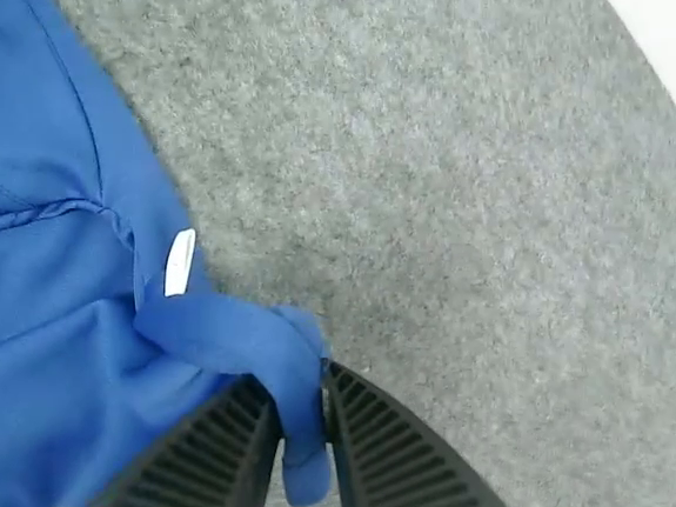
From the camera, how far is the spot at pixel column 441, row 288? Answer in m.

Around 0.293 m.

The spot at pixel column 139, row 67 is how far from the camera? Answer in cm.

Around 22.4 cm.

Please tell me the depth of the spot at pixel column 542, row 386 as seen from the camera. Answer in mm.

323 mm, roughly.

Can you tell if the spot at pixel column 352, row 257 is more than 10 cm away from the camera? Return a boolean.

True

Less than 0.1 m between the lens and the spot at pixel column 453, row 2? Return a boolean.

False

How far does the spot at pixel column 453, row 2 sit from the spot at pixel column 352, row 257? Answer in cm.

Somewhere around 15.5 cm.

